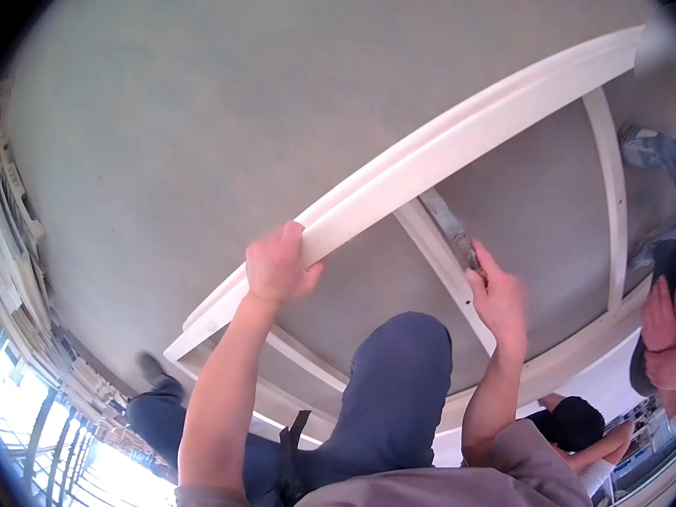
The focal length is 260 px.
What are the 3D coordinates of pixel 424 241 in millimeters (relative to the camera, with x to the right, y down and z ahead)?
(153, -21, 441)

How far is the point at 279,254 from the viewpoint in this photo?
1.116ft

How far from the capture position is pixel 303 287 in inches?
14.13

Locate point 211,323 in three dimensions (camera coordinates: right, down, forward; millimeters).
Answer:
(-267, 144, 487)

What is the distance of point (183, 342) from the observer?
567mm

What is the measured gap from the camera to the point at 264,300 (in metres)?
0.35

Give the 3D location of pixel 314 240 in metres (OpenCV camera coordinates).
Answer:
(-0.031, -0.018, 0.348)

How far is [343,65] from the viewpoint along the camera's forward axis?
335mm

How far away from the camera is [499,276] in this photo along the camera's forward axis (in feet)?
1.05

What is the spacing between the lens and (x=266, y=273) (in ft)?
1.13

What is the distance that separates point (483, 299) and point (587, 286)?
1.717 feet

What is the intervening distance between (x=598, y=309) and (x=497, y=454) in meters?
0.77

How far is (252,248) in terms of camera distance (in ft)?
1.17

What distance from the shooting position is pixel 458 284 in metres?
0.47
